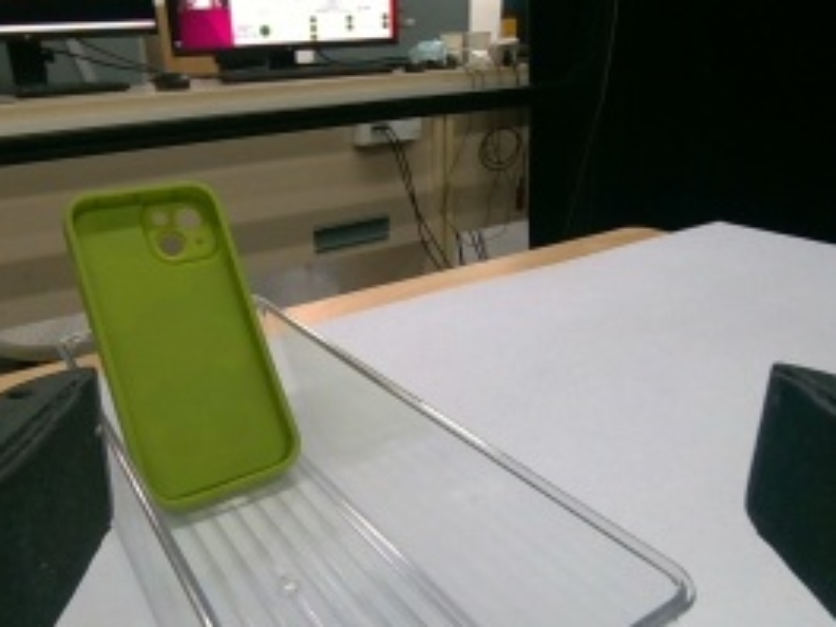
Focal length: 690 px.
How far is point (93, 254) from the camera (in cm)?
32.3
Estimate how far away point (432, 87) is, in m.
1.630
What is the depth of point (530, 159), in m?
1.587
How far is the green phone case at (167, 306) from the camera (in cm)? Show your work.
Physical span ≈ 15.3 cm
Opposite edges: (129, 191), (229, 491)
Apparent span = √((229 - 129)² + (491 - 191)²) = 316 px
Depth = focal length · physical span / apparent span = 690 · 15.3 / 316 = 33.4 cm
